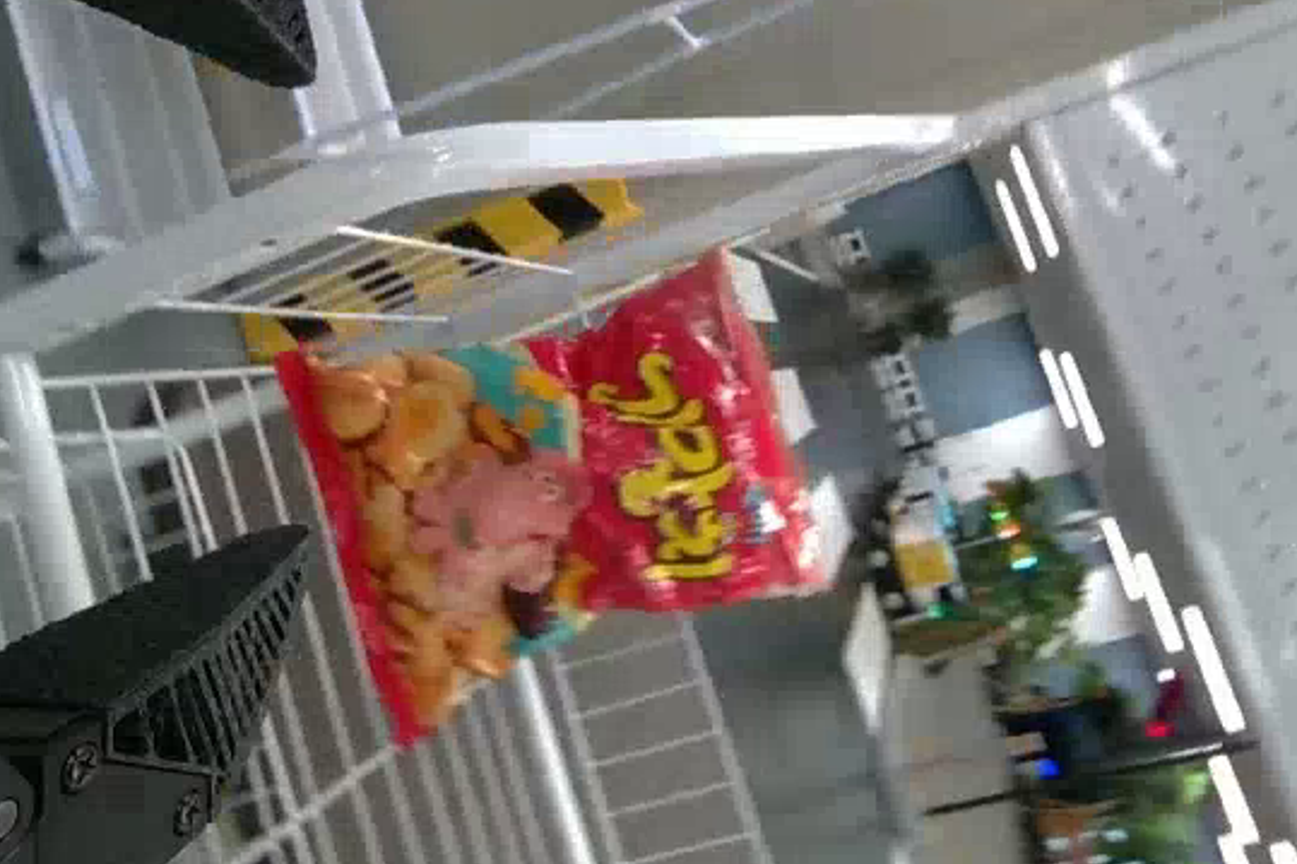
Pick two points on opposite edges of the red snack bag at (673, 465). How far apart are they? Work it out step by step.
Real span: about 15.2 cm
Edge pixels: (631, 296), (708, 604)
Apparent span = sqrt((708 - 631)^2 + (604 - 296)^2) = 317 px
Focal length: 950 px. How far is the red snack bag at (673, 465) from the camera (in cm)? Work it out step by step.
Depth = focal length * real span / apparent span = 950 * 15.2 / 317 = 45.6 cm
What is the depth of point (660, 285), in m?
0.478
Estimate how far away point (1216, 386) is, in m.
0.433
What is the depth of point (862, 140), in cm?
40.4
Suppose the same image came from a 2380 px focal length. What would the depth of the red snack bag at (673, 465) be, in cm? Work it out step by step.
Depth = focal length * real span / apparent span = 2380 * 15.2 / 317 = 114.1 cm
